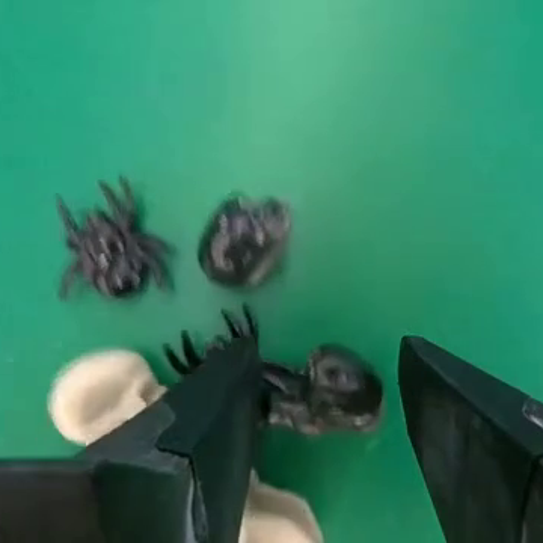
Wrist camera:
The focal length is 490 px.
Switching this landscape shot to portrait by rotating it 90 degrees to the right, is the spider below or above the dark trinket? Above.
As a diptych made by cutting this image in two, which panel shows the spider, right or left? Left.
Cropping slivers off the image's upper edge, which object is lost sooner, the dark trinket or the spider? The spider.
